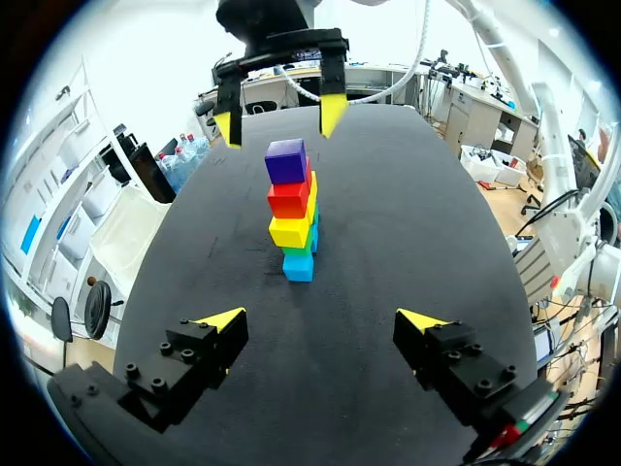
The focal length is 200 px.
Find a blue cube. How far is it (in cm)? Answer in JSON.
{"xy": [296, 266], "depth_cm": 23.0}
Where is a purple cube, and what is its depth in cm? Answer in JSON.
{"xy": [285, 157], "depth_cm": 15.3}
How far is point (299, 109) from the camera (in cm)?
65.0
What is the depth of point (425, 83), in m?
1.708
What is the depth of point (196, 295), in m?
0.248
